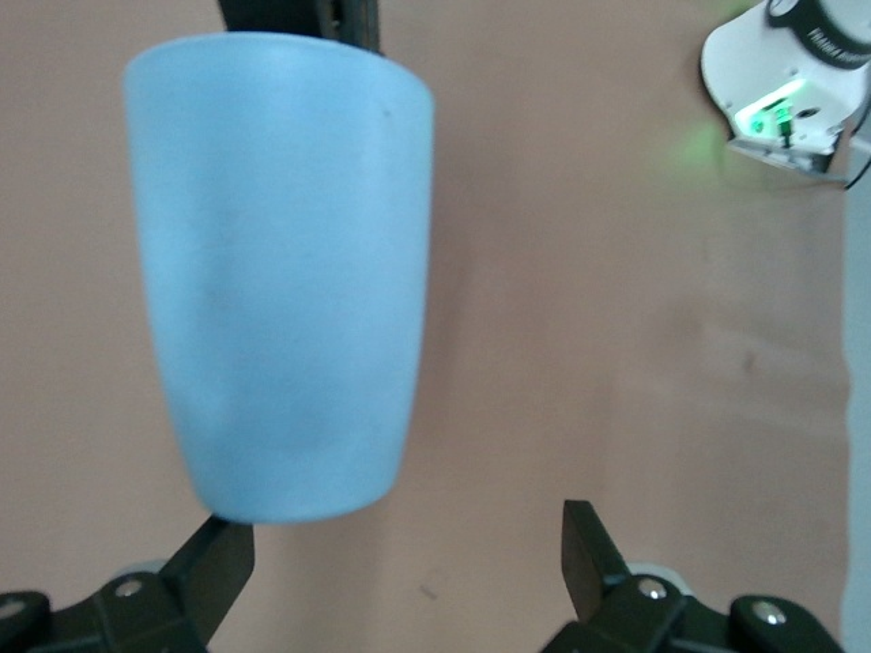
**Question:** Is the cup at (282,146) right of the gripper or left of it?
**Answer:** left

